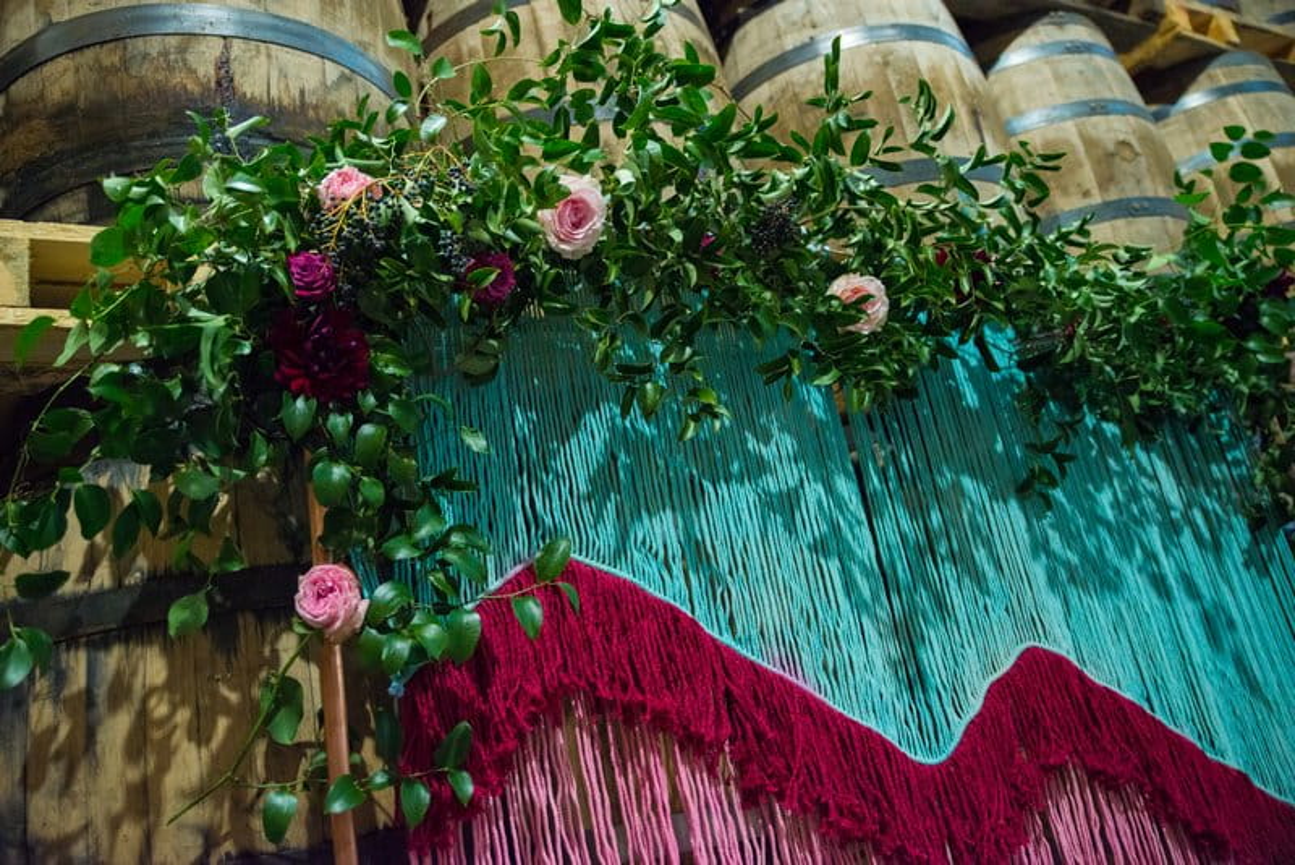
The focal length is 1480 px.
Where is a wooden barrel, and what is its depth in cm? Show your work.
Position in the image: (1088, 133)
Edge pixels: (1027, 29), (1161, 250)
Span in the image = √((1161 − 1027)² + (250 − 29)²) = 258 px
True span ≈ 78.2 cm
Distance from the camera = focal length × true span / span in the image = 1480 × 78.2 / 258 = 448.6 cm
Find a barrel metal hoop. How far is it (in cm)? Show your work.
Position in the image: (847, 41)
Edge pixels: (734, 83), (957, 34)
Span in the image = √((957 − 734)² + (83 − 34)²) = 228 px
True span ≈ 60.7 cm
Distance from the camera = focal length × true span / span in the image = 1480 × 60.7 / 228 = 394.0 cm
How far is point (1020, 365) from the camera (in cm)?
336.7
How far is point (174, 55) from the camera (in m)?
2.898
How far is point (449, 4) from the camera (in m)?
3.665
